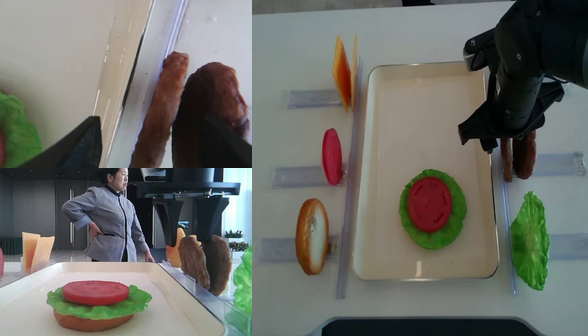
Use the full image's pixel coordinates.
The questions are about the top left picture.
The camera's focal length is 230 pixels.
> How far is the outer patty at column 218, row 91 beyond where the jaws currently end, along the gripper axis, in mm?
The fingertips would draw even with the outer patty at column 218, row 91 after a forward move of 12 millimetres.
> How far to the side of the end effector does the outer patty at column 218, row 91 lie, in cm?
The TCP must translate sideways to align with the outer patty at column 218, row 91, by 3.7 centimetres right.
